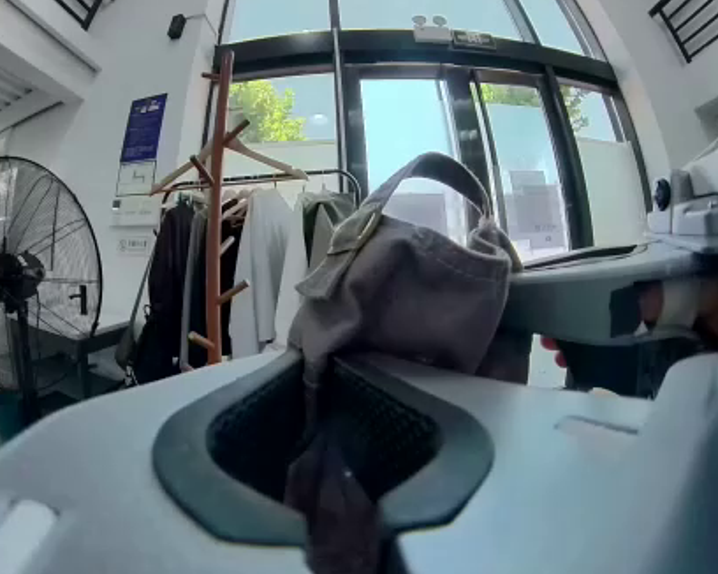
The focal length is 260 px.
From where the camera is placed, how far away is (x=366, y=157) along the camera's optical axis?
1.449 m

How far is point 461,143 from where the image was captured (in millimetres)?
1466

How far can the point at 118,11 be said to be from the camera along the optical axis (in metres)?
0.846

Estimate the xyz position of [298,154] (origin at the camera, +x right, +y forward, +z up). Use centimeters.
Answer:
(-36.0, 144.9, 80.8)

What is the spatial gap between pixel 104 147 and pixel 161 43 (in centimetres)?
82.3

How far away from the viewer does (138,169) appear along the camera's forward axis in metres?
1.063

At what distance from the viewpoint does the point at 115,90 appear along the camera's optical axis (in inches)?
38.55

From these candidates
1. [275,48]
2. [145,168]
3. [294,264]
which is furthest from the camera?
[275,48]

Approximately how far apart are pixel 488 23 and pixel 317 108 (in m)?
1.557

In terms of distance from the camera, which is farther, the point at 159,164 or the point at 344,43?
the point at 344,43

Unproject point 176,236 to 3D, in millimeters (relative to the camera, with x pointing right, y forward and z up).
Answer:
(-741, 916, 179)

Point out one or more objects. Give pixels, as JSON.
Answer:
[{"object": "peg", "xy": [241, 131]}]

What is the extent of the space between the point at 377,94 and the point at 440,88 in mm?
448

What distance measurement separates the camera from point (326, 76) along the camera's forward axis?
4.634 feet

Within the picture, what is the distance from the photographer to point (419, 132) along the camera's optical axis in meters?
1.473

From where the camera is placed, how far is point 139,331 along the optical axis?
1.078 meters

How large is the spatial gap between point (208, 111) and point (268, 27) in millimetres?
836

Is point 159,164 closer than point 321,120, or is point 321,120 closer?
point 159,164
